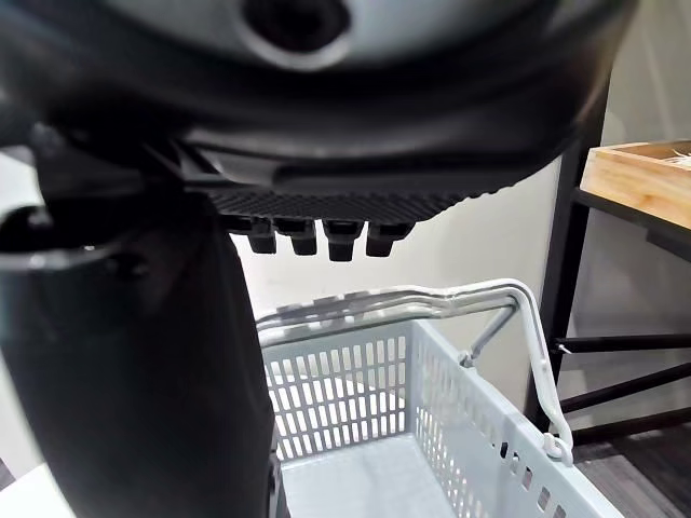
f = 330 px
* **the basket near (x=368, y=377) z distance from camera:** 0.442 m
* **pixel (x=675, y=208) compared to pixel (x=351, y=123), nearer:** pixel (x=351, y=123)
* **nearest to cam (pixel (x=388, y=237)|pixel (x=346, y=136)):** pixel (x=346, y=136)
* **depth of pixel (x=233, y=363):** 0.069 m
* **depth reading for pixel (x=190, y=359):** 0.061 m
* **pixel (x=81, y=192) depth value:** 0.051 m
